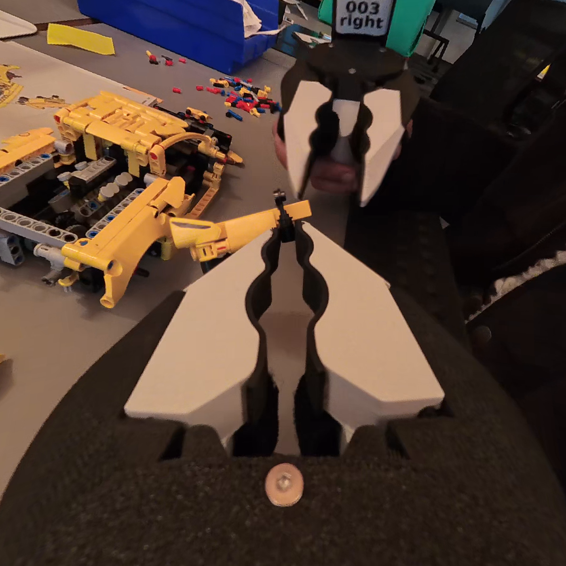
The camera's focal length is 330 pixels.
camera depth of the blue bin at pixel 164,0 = 46.2 centimetres
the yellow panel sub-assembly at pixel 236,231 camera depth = 15.5 centimetres
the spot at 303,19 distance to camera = 111.8 centimetres
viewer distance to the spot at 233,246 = 15.6 centimetres
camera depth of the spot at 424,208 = 38.1 centimetres
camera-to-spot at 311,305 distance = 11.1 centimetres
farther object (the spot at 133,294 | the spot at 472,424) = The spot at 133,294
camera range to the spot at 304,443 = 18.7 centimetres
